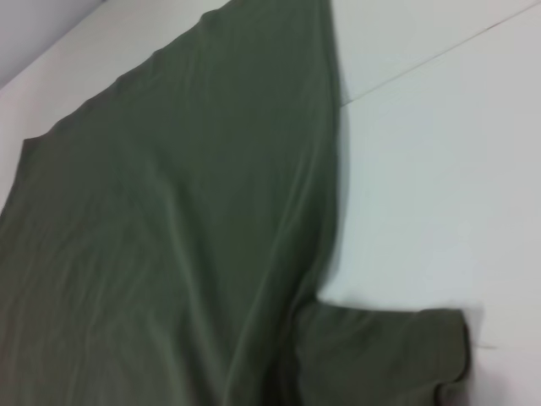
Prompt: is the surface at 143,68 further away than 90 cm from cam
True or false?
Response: False

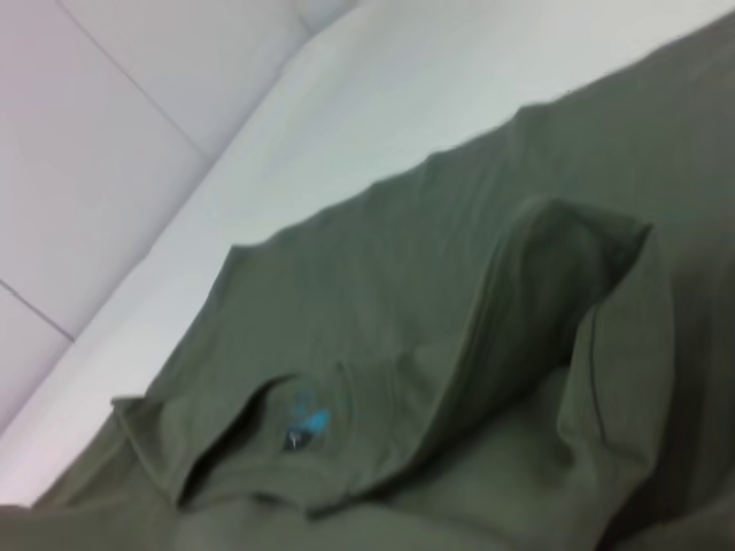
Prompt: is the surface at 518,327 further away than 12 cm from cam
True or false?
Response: True

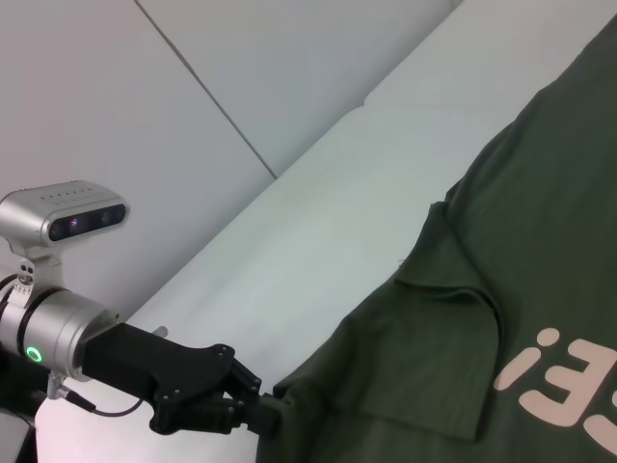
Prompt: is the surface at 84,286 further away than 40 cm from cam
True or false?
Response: True

